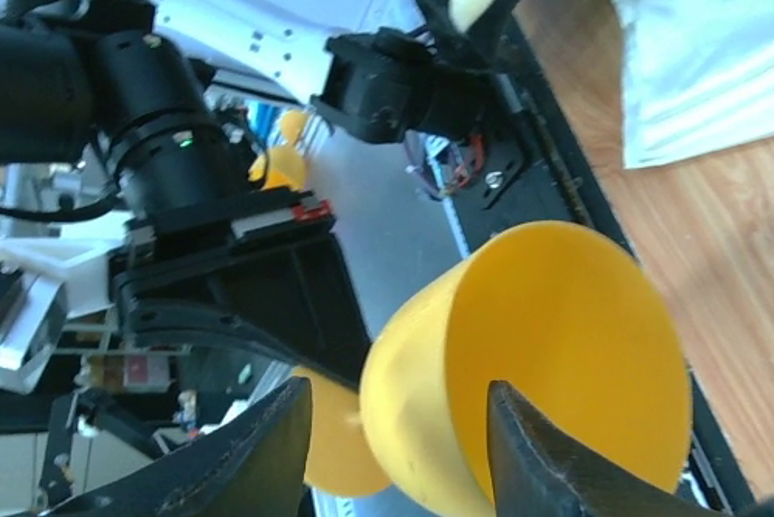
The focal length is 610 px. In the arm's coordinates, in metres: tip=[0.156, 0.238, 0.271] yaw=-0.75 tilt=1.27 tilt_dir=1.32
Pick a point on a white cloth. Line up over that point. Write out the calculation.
White cloth: at (754, 42)
Spot straight below the gripper: (418, 393)
Error right in the picture ≈ -0.025 m (measured parallel to the ground, though from here the point appears right of the landing spot)
Error up in the picture ≈ 0.186 m
Picture right, in the arm's axes = (cos(yaw), sin(yaw)) = (cos(-0.75), sin(-0.75)) = (0.732, -0.682)
Picture up, in the arm's axes = (-sin(yaw), cos(yaw)) = (0.682, 0.732)
Move = error right × picture right + error up × picture up = -0.025 × (0.732, -0.682) + 0.186 × (0.682, 0.732) = (0.109, 0.153) m
New position = tip + move = (0.156, 0.238) + (0.109, 0.153) = (0.265, 0.391) m
Length of the move = √(0.109² + 0.153²) = 0.188 m
Lined up before the move (within 0.02 m)? 0.188 ≥ 0.02, so no
